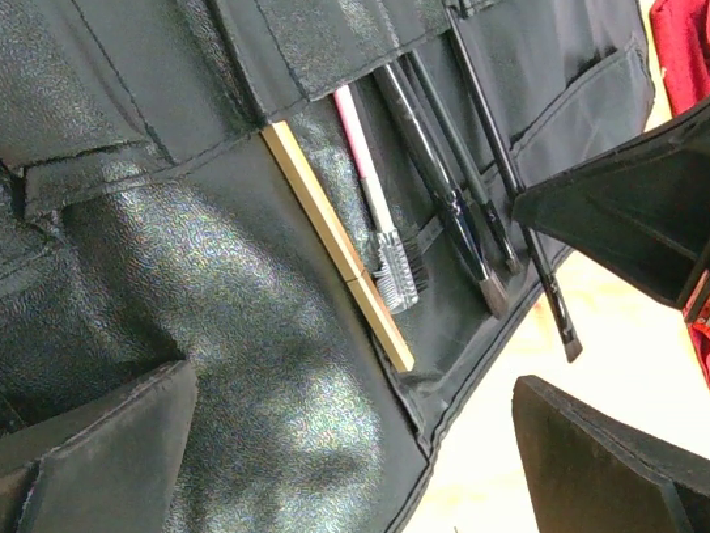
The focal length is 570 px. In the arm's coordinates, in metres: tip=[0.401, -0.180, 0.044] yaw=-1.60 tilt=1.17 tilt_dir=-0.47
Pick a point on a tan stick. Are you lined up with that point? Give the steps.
Tan stick: pixel (279, 136)
Where the gripper would land if it went straight down: (282, 380)
Gap right in the image ≈ -0.011 m
Gap up in the image ≈ 0.070 m
Image right, in the arm's axes = (cos(yaw), sin(yaw)) = (cos(-1.60), sin(-1.60)) = (-0.029, -1.000)
Image up, in the arm's axes = (-sin(yaw), cos(yaw)) = (1.000, -0.029)
Move = gap right · image right + gap up · image up = -0.011 · (-0.029, -1.000) + 0.070 · (1.000, -0.029) = (0.070, 0.009) m
Goal = tip + move = (0.401, -0.180) + (0.070, 0.009) = (0.471, -0.171) m
Distance to move = √(0.070² + 0.009²) = 0.071 m
Lined up (within 0.02 m)? 0.071 ≥ 0.02, so no
